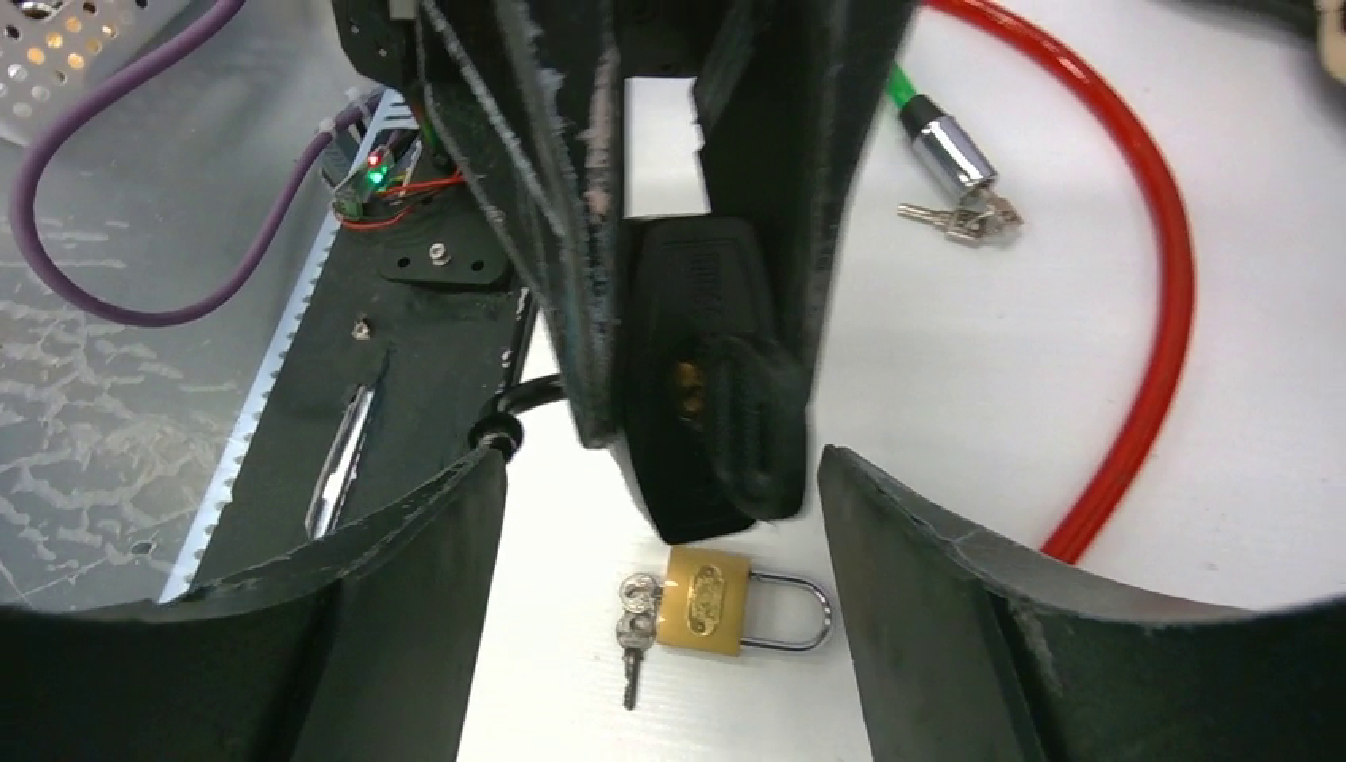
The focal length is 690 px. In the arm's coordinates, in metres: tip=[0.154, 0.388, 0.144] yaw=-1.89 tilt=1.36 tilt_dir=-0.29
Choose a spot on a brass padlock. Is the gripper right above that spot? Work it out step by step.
Brass padlock: pixel (703, 602)
Where the gripper would land: (662, 460)
Error right in the picture ≈ 0.002 m
Error up in the picture ≈ -0.010 m
Picture right, in the arm's axes = (cos(yaw), sin(yaw)) = (cos(-1.89), sin(-1.89)) = (-0.314, -0.949)
Picture up, in the arm's axes = (-sin(yaw), cos(yaw)) = (0.949, -0.314)
Move = error right × picture right + error up × picture up = 0.002 × (-0.314, -0.949) + (-0.010) × (0.949, -0.314) = (-0.010, 0.001) m
New position = tip + move = (0.154, 0.388) + (-0.010, 0.001) = (0.144, 0.389) m
Distance to move = √((-0.010)² + 0.001²) = 0.010 m
Lined up (within 0.02 m)? 0.010 < 0.02, so yes
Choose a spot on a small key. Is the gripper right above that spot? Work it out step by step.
Small key: pixel (637, 619)
Where the gripper would land: (662, 460)
Error right in the picture ≈ -0.025 m
Error up in the picture ≈ -0.014 m
Picture right, in the arm's axes = (cos(yaw), sin(yaw)) = (cos(-1.89), sin(-1.89)) = (-0.314, -0.949)
Picture up, in the arm's axes = (-sin(yaw), cos(yaw)) = (0.949, -0.314)
Move = error right × picture right + error up × picture up = -0.025 × (-0.314, -0.949) + (-0.014) × (0.949, -0.314) = (-0.005, 0.028) m
New position = tip + move = (0.154, 0.388) + (-0.005, 0.028) = (0.149, 0.416) m
Distance to move = √((-0.005)² + 0.028²) = 0.028 m
Lined up (within 0.02 m)? 0.028 ≥ 0.02, so no
